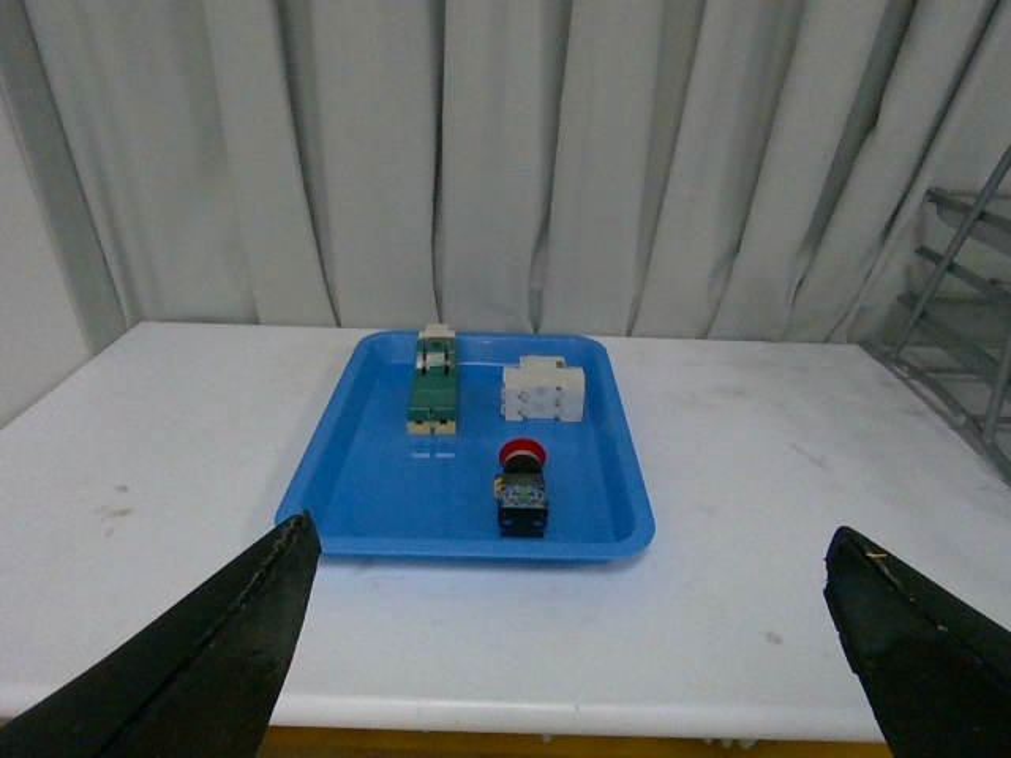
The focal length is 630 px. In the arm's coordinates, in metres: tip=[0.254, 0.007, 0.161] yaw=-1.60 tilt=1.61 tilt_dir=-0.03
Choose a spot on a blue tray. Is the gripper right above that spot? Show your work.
Blue tray: at (365, 512)
Where the gripper would land: below the picture
Error right in the picture ≈ -0.106 m
Error up in the picture ≈ 0.303 m
Picture right, in the arm's axes = (cos(yaw), sin(yaw)) = (cos(-1.60), sin(-1.60)) = (-0.029, -1.000)
Picture up, in the arm's axes = (-sin(yaw), cos(yaw)) = (1.000, -0.029)
Move = error right × picture right + error up × picture up = -0.106 × (-0.029, -1.000) + 0.303 × (1.000, -0.029) = (0.306, 0.097) m
Goal = tip + move = (0.254, 0.007) + (0.306, 0.097) = (0.560, 0.104) m
Distance to move = √(0.306² + 0.097²) = 0.321 m
Lined up (within 0.02 m)? 0.321 ≥ 0.02, so no
